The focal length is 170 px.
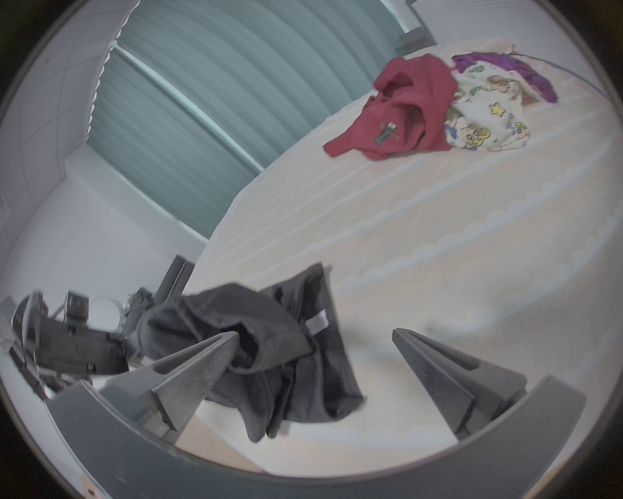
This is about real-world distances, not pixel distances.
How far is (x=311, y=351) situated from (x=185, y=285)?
2442 millimetres

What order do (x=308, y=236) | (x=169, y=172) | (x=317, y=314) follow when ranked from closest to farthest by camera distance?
(x=317, y=314)
(x=308, y=236)
(x=169, y=172)

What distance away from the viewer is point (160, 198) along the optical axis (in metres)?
1.807

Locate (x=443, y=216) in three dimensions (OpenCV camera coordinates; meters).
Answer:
(0.143, -0.036, 0.152)

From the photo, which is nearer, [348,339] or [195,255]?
[348,339]

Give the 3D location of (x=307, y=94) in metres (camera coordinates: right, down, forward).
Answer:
(-0.029, -1.250, 1.056)

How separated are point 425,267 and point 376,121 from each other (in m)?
0.236

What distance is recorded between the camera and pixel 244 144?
1374mm

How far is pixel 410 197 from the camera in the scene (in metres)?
0.195

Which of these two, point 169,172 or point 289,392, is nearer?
point 289,392

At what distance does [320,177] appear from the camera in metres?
0.419

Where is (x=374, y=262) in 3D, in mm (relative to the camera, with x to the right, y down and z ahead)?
(72, 14, 184)

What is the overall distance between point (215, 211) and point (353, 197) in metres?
2.241

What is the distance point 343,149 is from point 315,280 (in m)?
0.368

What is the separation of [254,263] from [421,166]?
0.377 m

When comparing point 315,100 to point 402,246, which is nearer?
point 402,246

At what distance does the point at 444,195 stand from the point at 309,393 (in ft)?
0.846

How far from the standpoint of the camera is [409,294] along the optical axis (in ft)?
0.457

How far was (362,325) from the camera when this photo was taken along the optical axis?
0.154m

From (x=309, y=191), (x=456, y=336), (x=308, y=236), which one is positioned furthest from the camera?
(x=309, y=191)

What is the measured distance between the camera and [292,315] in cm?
19.3

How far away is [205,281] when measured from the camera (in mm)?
608

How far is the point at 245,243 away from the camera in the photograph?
505 mm
